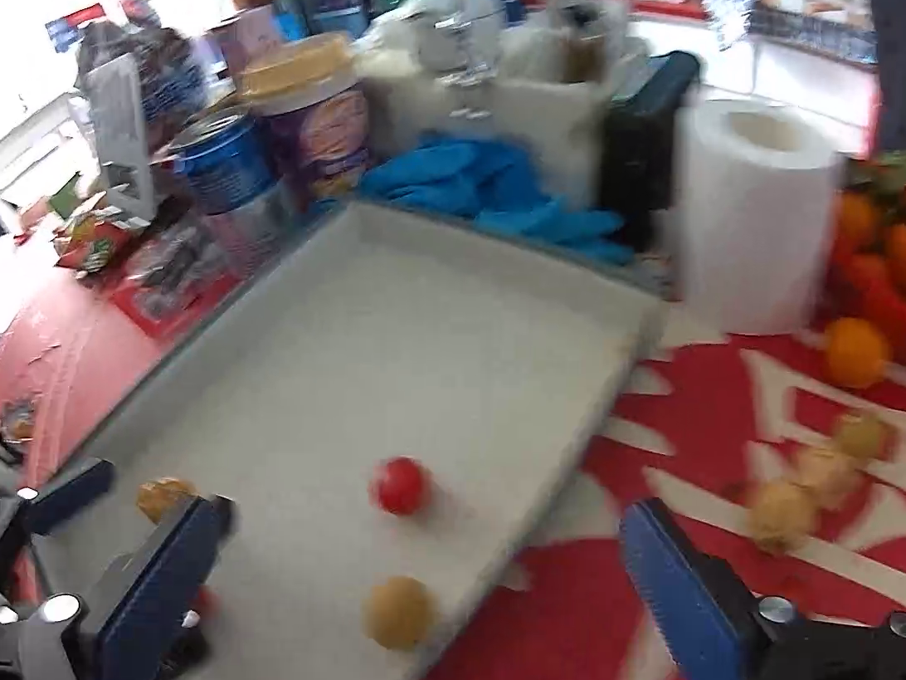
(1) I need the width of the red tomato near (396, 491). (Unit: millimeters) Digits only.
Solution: 23
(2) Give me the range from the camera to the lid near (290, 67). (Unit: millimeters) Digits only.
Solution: 266
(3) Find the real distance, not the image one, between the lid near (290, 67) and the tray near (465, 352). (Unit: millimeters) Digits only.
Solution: 198
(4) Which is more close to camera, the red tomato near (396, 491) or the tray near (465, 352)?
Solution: red tomato
